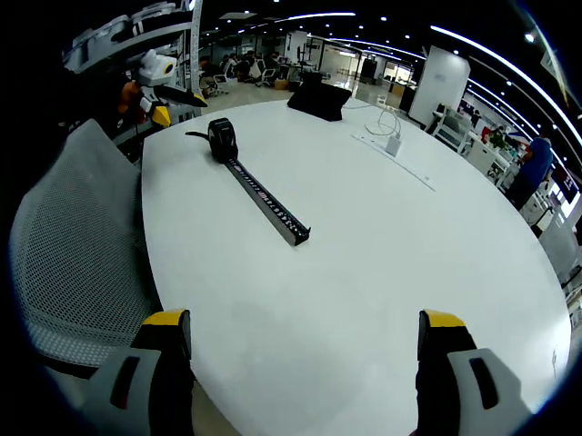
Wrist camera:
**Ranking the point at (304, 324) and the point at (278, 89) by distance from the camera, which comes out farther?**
point at (278, 89)

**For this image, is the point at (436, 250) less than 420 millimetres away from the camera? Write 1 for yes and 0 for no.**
1

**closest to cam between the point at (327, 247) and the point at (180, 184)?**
point at (327, 247)

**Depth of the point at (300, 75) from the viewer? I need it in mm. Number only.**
4050

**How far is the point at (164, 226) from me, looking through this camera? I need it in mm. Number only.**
253

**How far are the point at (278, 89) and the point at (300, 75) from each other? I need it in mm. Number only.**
821

